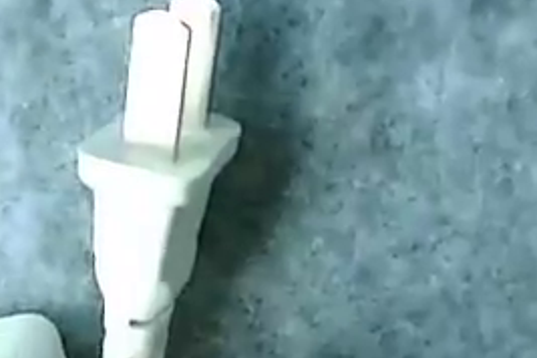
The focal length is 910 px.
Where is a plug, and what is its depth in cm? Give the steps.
Pixel: (149, 169)
Edges: (79, 174), (202, 214)
Size in pixels = √((202 - 79)² + (214 - 174)²) = 129 px
Physical size ≈ 1.5 cm
Depth = focal length × physical size / size in pixels = 910 × 1.5 / 129 = 10.6 cm
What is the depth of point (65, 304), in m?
0.129
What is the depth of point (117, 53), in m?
0.117
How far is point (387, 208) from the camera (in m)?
0.118
